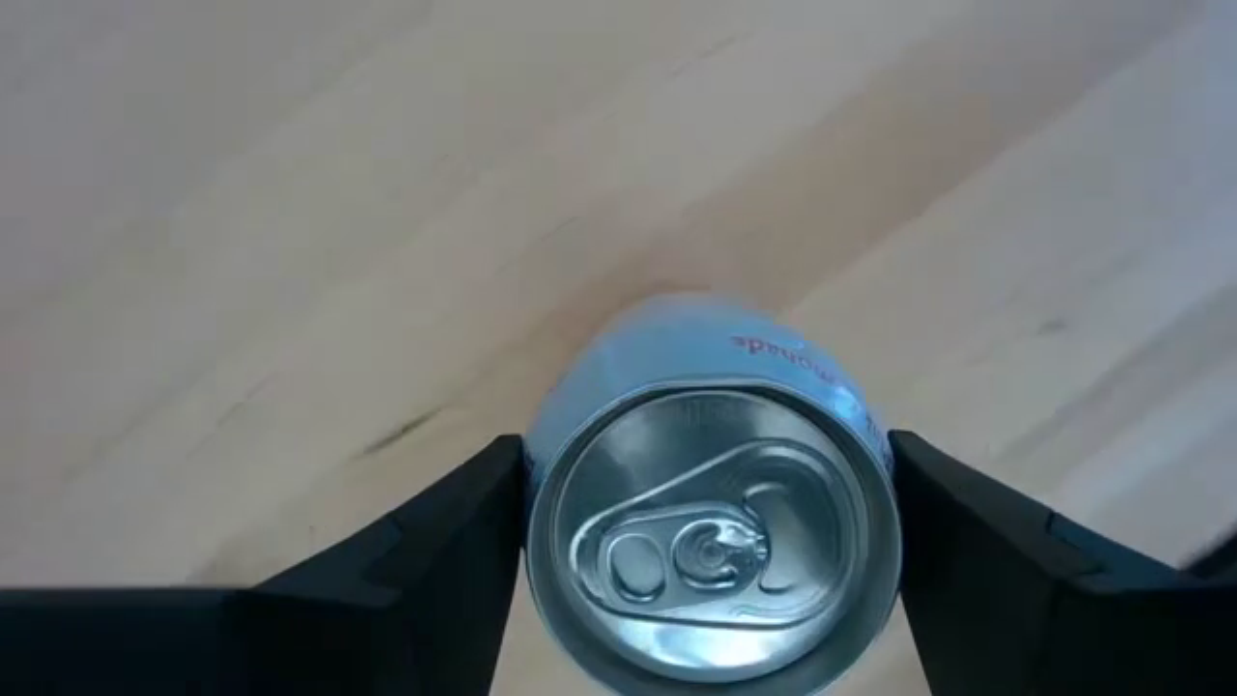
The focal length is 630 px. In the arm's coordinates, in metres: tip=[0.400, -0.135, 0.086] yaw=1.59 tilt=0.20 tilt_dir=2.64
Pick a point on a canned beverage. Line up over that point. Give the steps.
Canned beverage: at (716, 540)
Where the gripper would land: (681, 463)
Error right in the image ≈ 0.002 m
Error up in the image ≈ -0.005 m
Image right, in the arm's axes = (cos(yaw), sin(yaw)) = (cos(1.59), sin(1.59)) = (-0.019, 1.000)
Image up, in the arm's axes = (-sin(yaw), cos(yaw)) = (-1.000, -0.019)
Move = error right × image right + error up × image up = 0.002 × (-0.019, 1.000) + (-0.005) × (-1.000, -0.019) = (0.005, 0.002) m
Goal = tip + move = (0.400, -0.135) + (0.005, 0.002) = (0.405, -0.133) m
Length of the move = √(0.005² + 0.002²) = 0.005 m
Lined up to begin with (within 0.02 m)? 0.005 < 0.02, so yes
